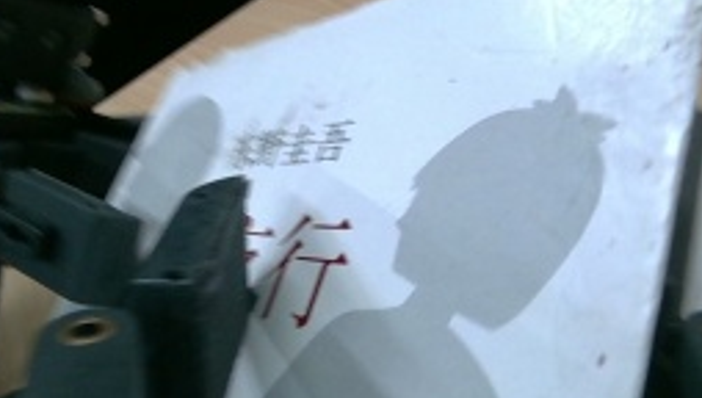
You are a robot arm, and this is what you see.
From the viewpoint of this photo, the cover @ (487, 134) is 11.9 cm away.
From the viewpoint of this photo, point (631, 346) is 7.7 cm away.
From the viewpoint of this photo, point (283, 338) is 12.1 cm away.
